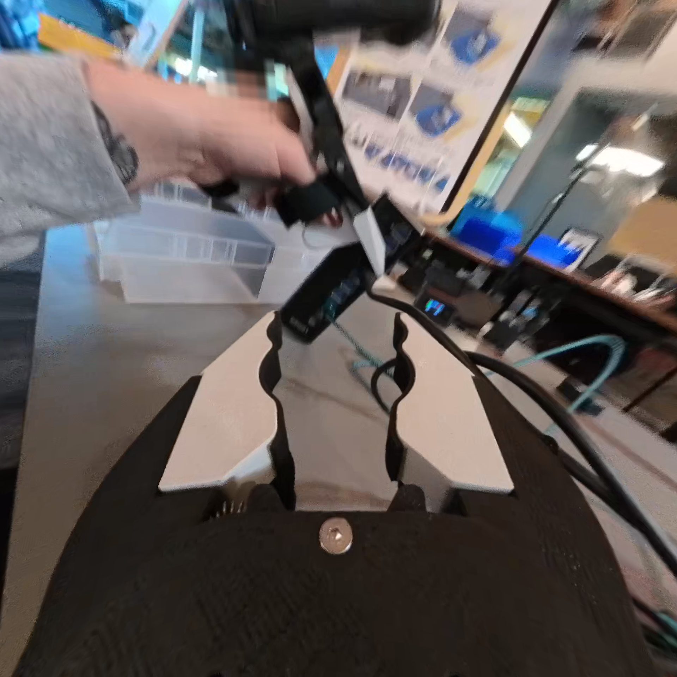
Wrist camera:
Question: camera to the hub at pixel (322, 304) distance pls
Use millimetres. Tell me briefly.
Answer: The camera is 288 millimetres from the hub at pixel (322, 304).

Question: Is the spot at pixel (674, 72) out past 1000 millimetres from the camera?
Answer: Yes.

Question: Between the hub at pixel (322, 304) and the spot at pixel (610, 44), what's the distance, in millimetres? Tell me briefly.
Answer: Estimated: 4557 millimetres.

